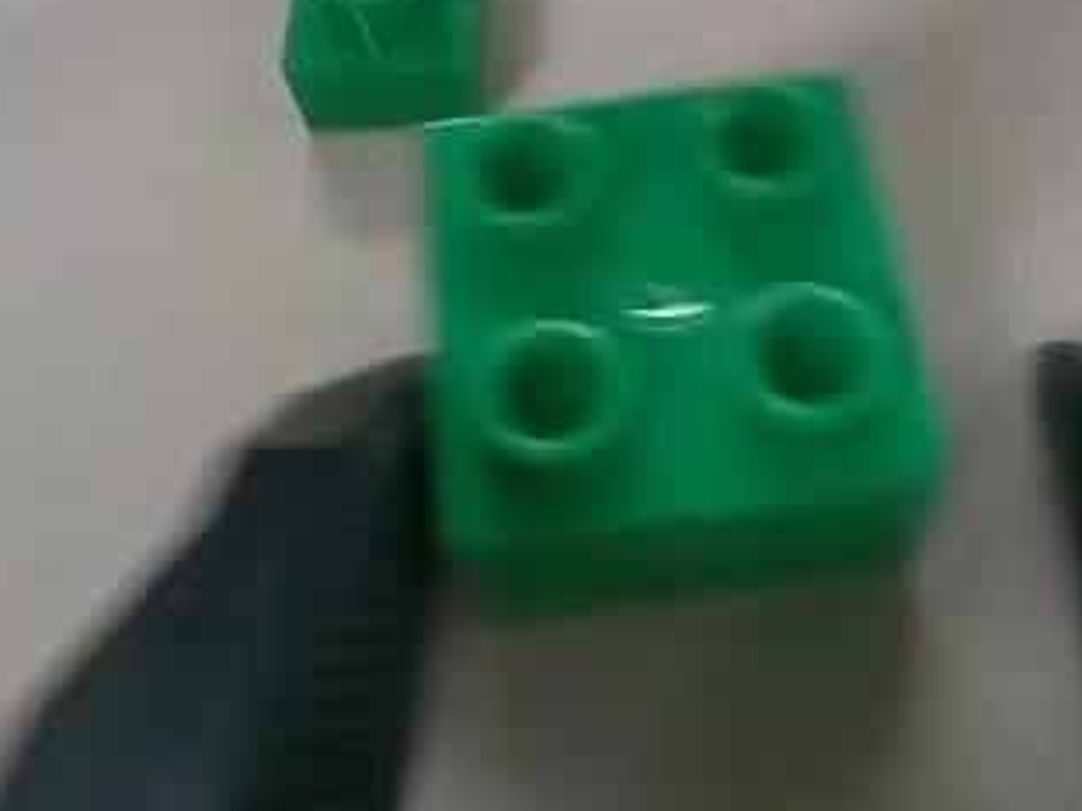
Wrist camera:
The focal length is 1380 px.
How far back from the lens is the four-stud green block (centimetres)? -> Maybe 8.8 centimeters.
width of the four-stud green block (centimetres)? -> Close to 3.1 centimeters.
